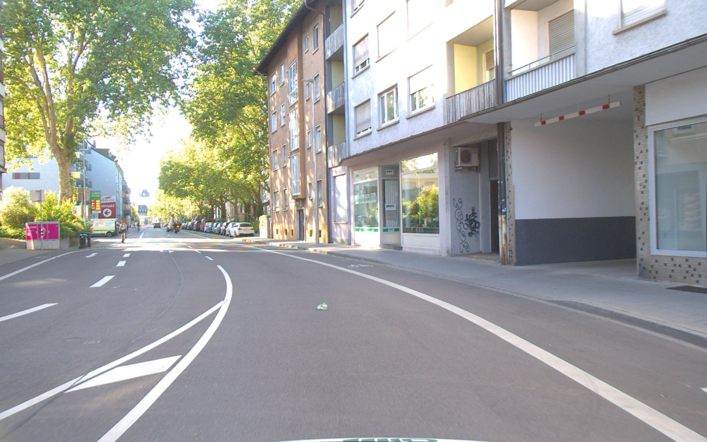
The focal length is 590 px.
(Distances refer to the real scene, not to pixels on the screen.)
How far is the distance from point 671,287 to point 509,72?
813 cm

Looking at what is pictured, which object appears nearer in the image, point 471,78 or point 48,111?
point 471,78

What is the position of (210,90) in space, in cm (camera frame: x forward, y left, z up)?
(5364, 1343, 1092)

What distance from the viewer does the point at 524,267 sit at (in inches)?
581

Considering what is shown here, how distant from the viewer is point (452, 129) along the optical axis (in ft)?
60.5

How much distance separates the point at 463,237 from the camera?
19.6 m

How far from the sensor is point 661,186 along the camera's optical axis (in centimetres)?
1183

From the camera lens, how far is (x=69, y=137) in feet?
174

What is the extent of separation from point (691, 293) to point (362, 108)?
64.9ft

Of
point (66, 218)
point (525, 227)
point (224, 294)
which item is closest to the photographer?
point (224, 294)

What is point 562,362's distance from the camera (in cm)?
604

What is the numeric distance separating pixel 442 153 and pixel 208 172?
5864cm

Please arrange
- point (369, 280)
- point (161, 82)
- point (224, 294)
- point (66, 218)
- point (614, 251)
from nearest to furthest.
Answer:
point (224, 294), point (369, 280), point (614, 251), point (66, 218), point (161, 82)

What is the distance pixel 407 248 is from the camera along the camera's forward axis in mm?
22548

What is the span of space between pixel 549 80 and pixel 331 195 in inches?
735

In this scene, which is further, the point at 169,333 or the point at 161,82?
the point at 161,82

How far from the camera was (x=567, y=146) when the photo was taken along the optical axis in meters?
16.8

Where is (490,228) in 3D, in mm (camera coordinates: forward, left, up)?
(19891, -4393, -358)

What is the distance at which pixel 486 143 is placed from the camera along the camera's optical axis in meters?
19.8

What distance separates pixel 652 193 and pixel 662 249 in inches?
41.7

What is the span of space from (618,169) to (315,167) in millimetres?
18213

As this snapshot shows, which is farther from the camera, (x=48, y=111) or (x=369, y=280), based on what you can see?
(x=48, y=111)

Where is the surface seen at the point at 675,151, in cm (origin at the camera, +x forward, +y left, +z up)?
(1193, -635, 126)
